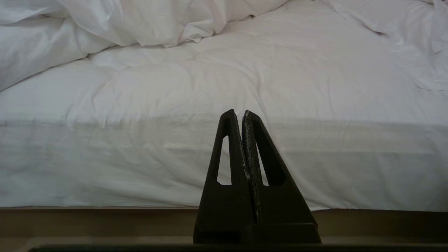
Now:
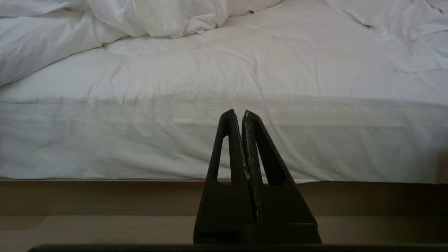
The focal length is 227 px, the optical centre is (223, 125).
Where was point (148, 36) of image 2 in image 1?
[138, 45]
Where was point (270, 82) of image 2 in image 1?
[275, 102]
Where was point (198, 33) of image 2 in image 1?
[194, 41]
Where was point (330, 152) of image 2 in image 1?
[343, 180]
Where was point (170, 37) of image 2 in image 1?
[163, 46]
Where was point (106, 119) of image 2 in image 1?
[88, 143]
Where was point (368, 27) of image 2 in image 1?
[379, 34]
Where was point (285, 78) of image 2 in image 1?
[293, 97]
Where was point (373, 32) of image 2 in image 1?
[387, 40]
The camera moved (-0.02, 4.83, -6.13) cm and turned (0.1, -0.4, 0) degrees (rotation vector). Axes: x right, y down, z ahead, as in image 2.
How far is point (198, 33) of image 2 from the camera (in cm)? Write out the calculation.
Same point in image 1: (194, 41)
Lens distortion: small
Corrected for the turn = (194, 41) rotated by (-0.1, 0.4, 0) degrees = (196, 42)
Shift in y = 42 - 33 = 9 px, too small to triangulate
Estimated depth ≈ 68.4 cm
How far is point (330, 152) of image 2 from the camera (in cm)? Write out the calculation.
Same point in image 1: (343, 180)
Lens distortion: small
Corrected for the turn = (343, 180) rotated by (-0.1, 0.4, 0) degrees = (345, 181)
Shift in y = 181 - 152 = 29 px
Pixels from centre = 181 - 125 = 56 px
Depth = (focal length × move down - pixels from centre × move ahead) / shift = (227 × 4.83 - 56 × (-6.13)) / 29 = (1096.41 - (-343.28)) / 29 = 1439.69 / 29 = 49.6 cm
